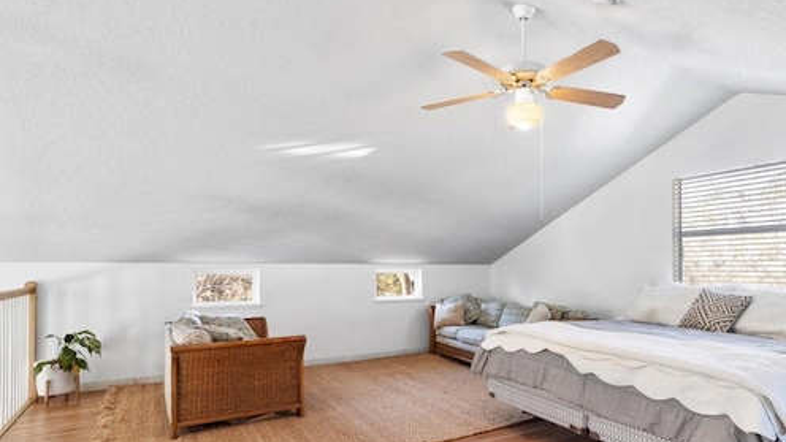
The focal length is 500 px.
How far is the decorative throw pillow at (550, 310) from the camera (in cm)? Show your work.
Endpoints: (530, 311), (564, 317)
Real span ≈ 39.3 cm
Apparent span = √((564 − 530)² + (317 − 311)²) = 35 px
Distance = focal length × real span ÷ apparent span = 500 × 39.3 ÷ 35 = 561.4 cm
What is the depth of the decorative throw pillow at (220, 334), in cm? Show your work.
Endpoints: (202, 329), (244, 336)
Real span ≈ 32.7 cm
Apparent span = √((244 − 202)² + (336 − 329)²) = 43 px
Distance = focal length × real span ÷ apparent span = 500 × 32.7 ÷ 43 = 380.2 cm
